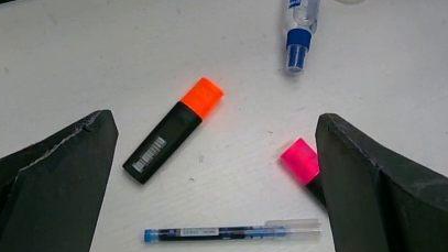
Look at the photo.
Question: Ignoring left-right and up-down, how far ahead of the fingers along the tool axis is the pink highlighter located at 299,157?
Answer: 0.093 m

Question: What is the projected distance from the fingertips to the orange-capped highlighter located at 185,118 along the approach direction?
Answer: 0.121 m

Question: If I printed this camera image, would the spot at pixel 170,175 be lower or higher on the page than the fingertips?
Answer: Lower

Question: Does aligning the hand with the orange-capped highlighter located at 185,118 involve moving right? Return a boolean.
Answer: False

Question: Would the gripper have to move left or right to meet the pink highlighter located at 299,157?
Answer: Right

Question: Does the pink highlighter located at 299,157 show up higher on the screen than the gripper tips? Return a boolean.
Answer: False

